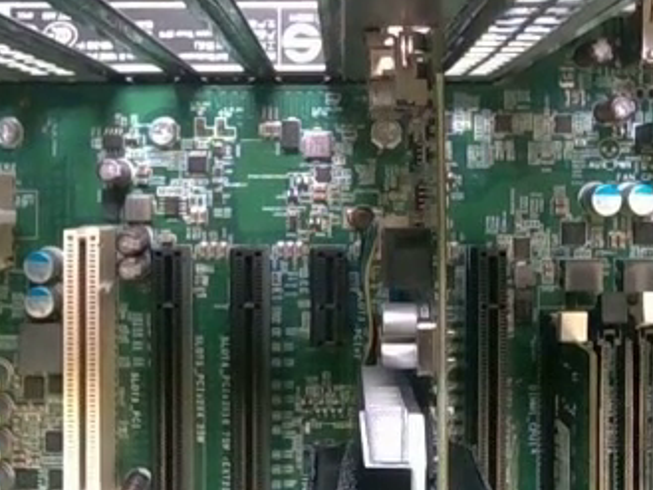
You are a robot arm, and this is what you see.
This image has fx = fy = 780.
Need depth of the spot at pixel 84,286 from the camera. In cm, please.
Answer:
About 19.6 cm
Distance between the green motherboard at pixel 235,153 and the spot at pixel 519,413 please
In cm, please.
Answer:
About 10.2 cm
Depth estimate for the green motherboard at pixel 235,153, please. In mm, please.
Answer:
About 206 mm
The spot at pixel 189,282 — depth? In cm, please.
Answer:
About 20.8 cm
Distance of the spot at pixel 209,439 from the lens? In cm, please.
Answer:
About 21.2 cm
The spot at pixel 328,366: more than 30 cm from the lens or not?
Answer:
No
